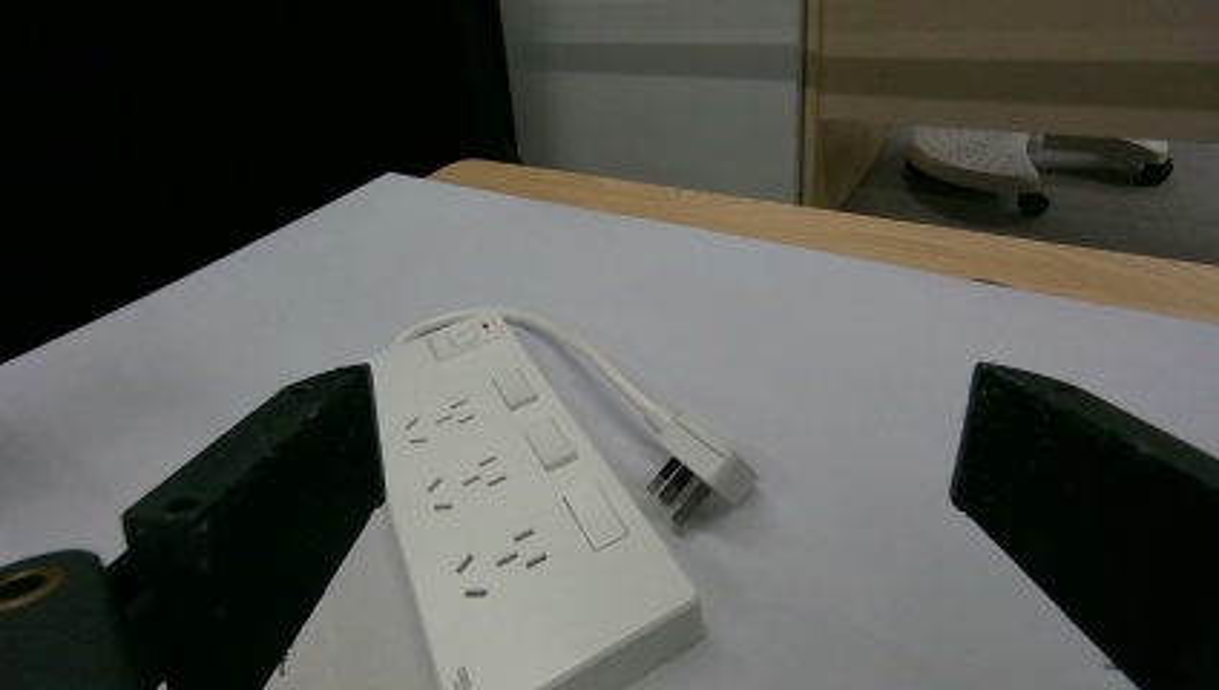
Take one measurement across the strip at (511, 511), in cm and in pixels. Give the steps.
Real size ≈ 8.5 cm
Endpoints: (401, 543), (617, 481)
Apparent size = √((617 − 401)² + (543 − 481)²) = 225 px
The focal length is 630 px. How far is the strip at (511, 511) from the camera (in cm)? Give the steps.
Depth = focal length × real size ÷ apparent size = 630 × 8.5 ÷ 225 = 23.8 cm
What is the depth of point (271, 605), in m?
0.07
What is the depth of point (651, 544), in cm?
21.9
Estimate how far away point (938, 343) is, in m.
0.32
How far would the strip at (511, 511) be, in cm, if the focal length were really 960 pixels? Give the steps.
Depth = focal length × real size ÷ apparent size = 960 × 8.5 ÷ 225 = 36.3 cm
